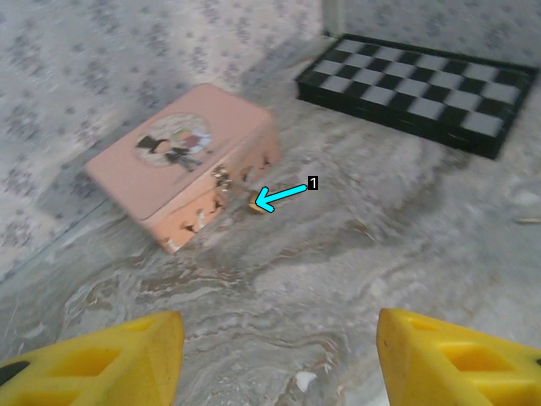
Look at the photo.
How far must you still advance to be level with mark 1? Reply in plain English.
Mark 1: 14.4 inches.
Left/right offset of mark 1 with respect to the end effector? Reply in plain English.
Best guess: 1.1 inches left.
